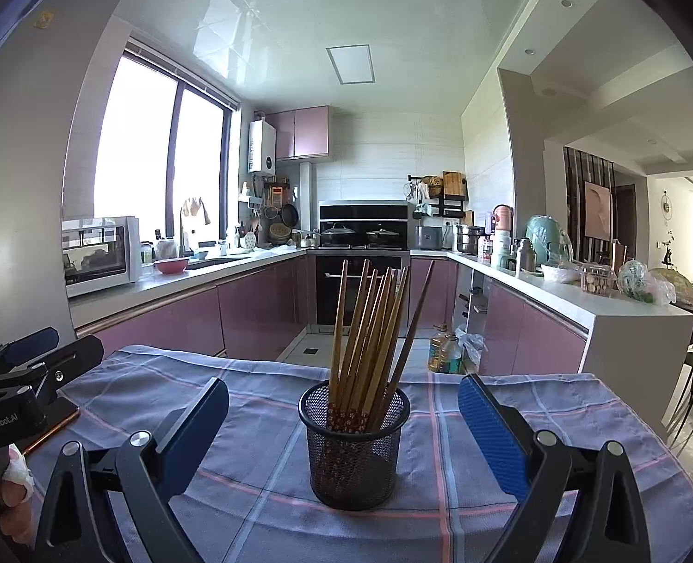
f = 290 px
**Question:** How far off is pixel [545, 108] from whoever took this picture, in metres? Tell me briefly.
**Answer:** I'd estimate 1.86 m.

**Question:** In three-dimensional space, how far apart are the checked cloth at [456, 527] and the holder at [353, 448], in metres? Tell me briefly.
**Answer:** Roughly 0.12 m in a straight line.

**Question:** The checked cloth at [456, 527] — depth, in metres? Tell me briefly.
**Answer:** The depth is 0.15 m.

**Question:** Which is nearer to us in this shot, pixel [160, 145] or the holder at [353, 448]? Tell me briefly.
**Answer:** The holder at [353, 448], it seems.

